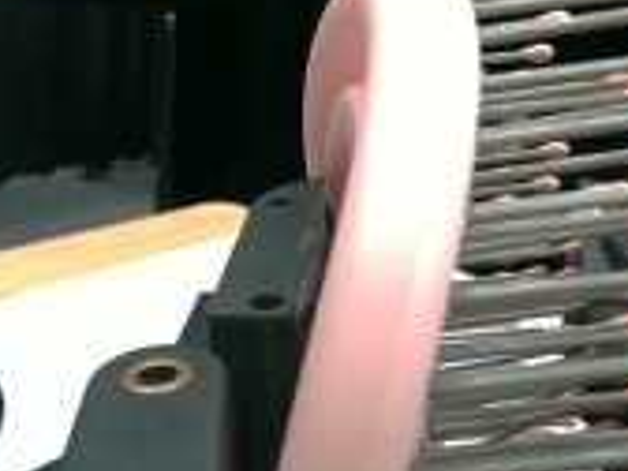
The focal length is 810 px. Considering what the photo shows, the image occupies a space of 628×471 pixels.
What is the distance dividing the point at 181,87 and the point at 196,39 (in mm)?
91

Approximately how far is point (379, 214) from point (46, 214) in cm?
235.0

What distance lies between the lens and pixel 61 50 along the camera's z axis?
2.401 m

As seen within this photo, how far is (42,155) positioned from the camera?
8.151 feet

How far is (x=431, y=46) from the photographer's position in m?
0.074

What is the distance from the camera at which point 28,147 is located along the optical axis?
2.439 metres

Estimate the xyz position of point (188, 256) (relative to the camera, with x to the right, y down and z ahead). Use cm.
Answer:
(-8.2, 1.5, 55.9)

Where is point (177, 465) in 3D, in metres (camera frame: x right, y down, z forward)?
(-0.011, 0.018, 0.065)

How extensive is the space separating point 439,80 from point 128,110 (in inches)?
103.81

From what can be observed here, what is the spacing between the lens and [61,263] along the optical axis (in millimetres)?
578

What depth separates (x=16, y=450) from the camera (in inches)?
13.93

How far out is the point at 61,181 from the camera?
256.0 cm

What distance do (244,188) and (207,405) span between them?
5.039 feet

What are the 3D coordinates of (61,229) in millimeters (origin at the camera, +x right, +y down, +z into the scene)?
(-656, -11, 2221)

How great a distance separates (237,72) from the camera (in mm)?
1539

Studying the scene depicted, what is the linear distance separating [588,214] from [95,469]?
6.0cm

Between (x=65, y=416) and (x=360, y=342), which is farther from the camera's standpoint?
(x=65, y=416)

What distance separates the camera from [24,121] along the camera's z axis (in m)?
2.406
